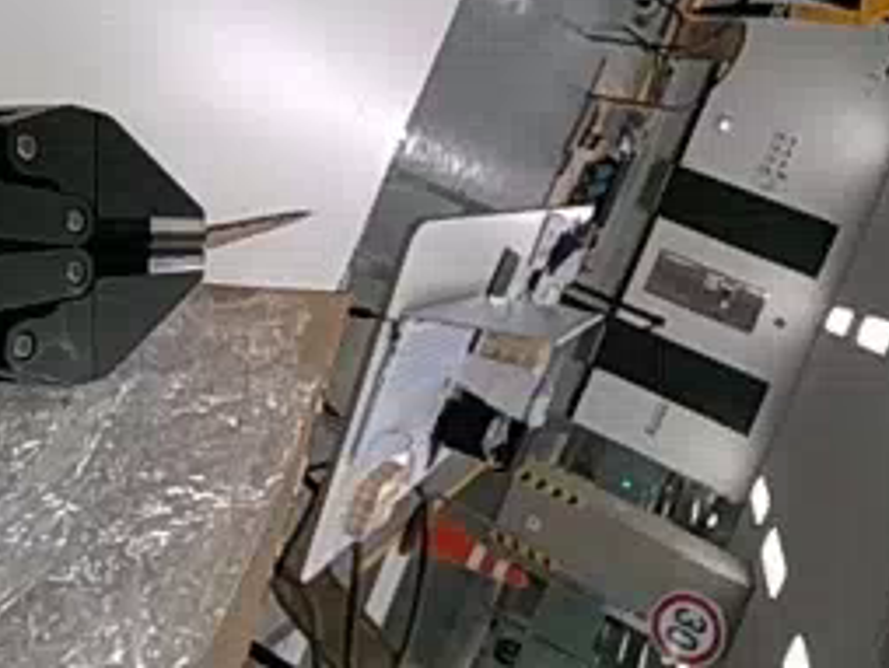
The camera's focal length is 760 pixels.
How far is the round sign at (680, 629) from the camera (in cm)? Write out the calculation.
Real size ≈ 42.0 cm
Edge pixels: (652, 629), (722, 629)
Size in pixels = 722 - 652 = 70 px
Depth = focal length · real size / size in pixels = 760 · 42.0 / 70 = 456.0 cm
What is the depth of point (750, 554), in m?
8.531
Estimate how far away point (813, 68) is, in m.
10.030
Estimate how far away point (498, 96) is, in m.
3.409
